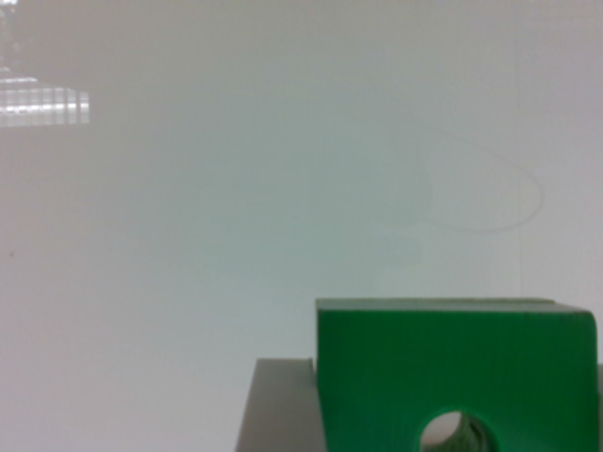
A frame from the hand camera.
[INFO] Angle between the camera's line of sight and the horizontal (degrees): 88
